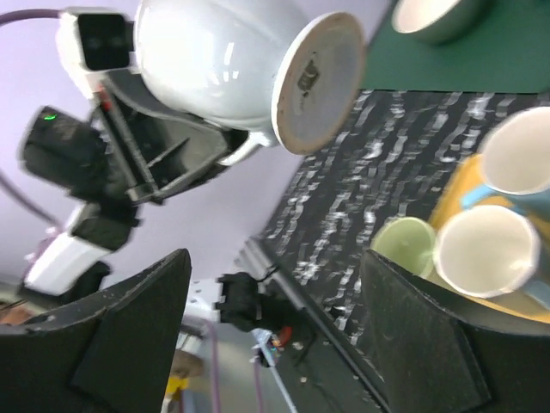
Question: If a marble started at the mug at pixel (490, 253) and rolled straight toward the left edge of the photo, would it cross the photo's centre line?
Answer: yes

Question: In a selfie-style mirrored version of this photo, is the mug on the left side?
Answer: yes

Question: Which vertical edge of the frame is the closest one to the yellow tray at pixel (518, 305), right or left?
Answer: right

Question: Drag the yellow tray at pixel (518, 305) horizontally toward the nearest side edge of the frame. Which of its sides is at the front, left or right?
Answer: right

